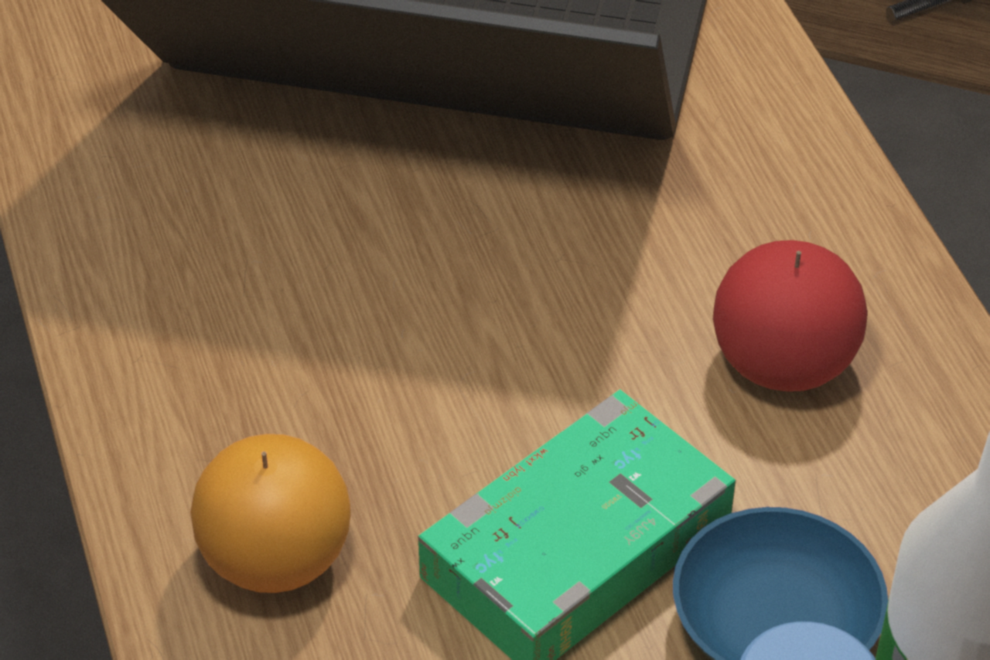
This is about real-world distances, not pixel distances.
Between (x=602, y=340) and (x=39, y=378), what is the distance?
1.007 ft

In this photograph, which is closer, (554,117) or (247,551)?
(247,551)

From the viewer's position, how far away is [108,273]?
1281 millimetres

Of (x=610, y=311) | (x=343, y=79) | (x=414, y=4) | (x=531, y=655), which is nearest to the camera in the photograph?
(x=531, y=655)

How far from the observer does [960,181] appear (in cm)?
253.7

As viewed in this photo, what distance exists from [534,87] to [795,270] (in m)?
0.202

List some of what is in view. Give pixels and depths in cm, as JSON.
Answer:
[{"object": "bowl", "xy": [775, 580], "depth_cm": 113.3}]

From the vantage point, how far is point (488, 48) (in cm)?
121.6

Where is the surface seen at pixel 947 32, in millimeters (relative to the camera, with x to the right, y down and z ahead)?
(536, -353, 2691)

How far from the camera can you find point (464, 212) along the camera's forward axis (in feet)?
4.311

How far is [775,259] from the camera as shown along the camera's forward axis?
1186 mm

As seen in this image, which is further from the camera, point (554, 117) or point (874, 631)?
point (554, 117)

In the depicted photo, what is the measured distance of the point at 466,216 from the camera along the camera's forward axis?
1312 mm

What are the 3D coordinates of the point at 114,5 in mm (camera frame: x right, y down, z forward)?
(-213, -181, 1270)

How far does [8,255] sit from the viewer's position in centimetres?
129.3

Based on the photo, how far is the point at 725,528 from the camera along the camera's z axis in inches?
44.59

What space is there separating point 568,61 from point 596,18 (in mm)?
206

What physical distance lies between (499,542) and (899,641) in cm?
24.5
